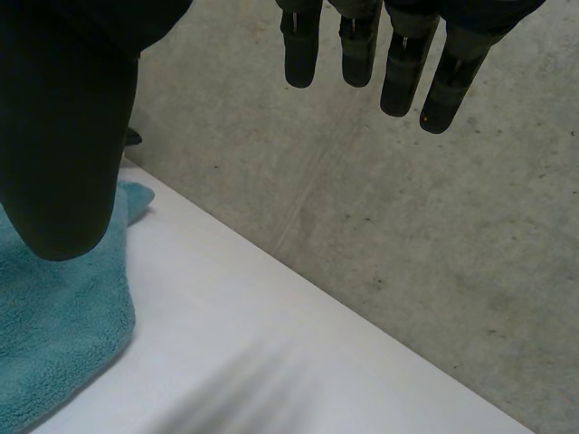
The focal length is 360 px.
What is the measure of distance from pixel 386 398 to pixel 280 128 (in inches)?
20.36

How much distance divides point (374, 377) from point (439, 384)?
0.156 metres

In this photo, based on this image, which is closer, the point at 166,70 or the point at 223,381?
the point at 223,381

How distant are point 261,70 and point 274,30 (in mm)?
84

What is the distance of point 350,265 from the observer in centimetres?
69.1

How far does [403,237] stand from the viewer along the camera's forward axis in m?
0.652

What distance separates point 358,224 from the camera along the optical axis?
68.2 centimetres

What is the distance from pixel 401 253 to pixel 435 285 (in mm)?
80

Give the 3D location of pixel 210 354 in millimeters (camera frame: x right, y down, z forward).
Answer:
(-79, 147, 371)

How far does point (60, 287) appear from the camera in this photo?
0.339 meters

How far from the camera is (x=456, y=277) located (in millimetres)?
621

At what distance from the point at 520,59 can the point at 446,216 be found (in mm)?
279

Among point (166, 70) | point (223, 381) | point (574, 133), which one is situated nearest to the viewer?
point (223, 381)

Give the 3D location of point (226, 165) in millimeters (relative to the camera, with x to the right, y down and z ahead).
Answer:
(-131, -108, 784)

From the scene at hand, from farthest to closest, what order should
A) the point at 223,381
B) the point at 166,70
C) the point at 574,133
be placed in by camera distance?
the point at 166,70, the point at 574,133, the point at 223,381

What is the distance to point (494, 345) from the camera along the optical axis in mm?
603

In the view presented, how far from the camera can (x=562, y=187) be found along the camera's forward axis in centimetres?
55.9

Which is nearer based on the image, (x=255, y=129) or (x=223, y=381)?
(x=223, y=381)

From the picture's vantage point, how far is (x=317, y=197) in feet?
2.330

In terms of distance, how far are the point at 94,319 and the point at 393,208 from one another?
1.680 feet

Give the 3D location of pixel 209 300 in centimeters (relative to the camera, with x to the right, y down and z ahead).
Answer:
(-10.1, 11.4, 46.7)

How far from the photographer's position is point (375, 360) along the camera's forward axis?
54.2 centimetres
